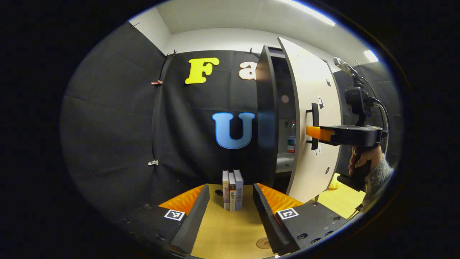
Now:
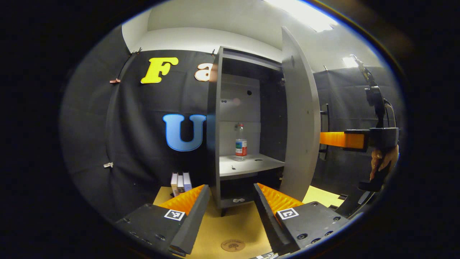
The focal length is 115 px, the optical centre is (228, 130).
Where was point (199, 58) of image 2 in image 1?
[239, 57]
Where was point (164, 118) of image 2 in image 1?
[213, 116]
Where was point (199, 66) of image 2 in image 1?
[240, 65]
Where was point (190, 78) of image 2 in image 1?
[234, 77]
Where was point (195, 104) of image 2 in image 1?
[244, 102]
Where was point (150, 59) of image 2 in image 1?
[190, 61]
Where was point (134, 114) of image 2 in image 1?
[181, 113]
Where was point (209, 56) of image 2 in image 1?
[248, 55]
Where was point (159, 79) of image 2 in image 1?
[204, 79]
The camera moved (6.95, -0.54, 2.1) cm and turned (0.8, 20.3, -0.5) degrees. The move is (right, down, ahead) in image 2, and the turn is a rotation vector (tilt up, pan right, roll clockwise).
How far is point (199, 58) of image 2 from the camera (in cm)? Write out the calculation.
In image 1: (239, 57)
Lens distortion: too large to triangulate
Estimated depth ≈ 88.2 cm
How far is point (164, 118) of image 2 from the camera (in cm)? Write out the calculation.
In image 1: (213, 116)
Lens distortion: too large to triangulate
Estimated depth ≈ 74.0 cm
